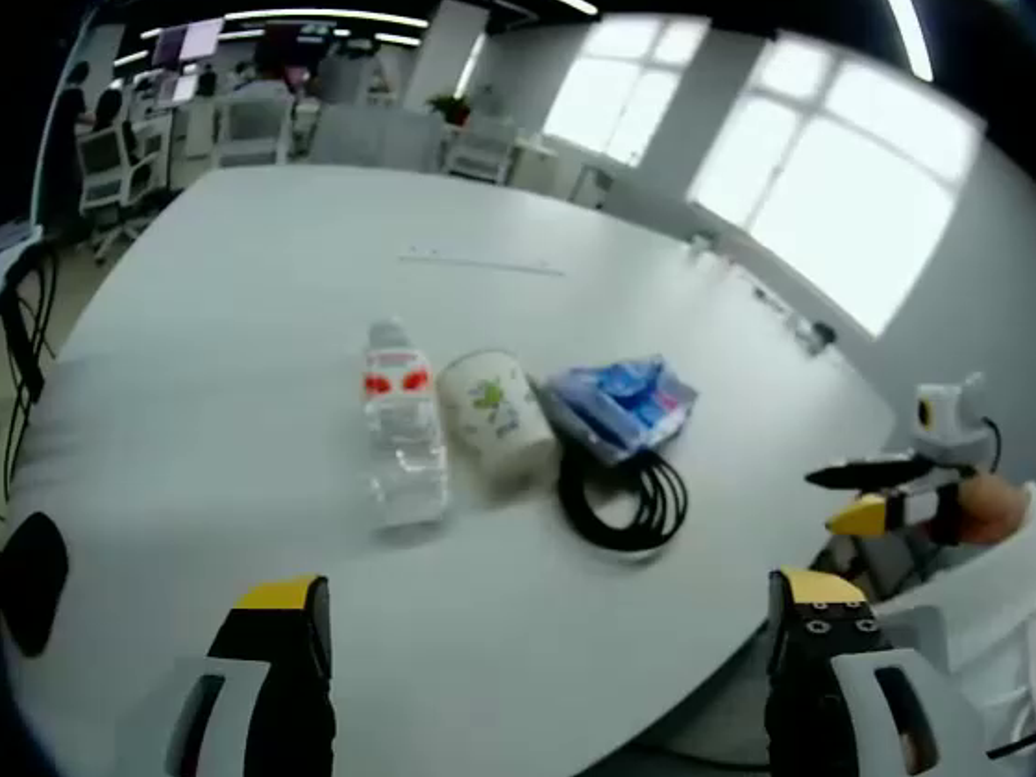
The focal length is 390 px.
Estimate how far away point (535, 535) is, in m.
0.27
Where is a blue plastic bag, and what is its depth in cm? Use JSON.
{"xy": [626, 402], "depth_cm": 33.1}
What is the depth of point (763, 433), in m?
0.51
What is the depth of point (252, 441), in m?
0.23
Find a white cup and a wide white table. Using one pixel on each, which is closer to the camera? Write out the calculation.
White cup: pixel (494, 409), depth ~ 26.5 cm
Wide white table: pixel (243, 309), depth ~ 31.4 cm
Compare the depths: 26.5 < 31.4
Answer: white cup
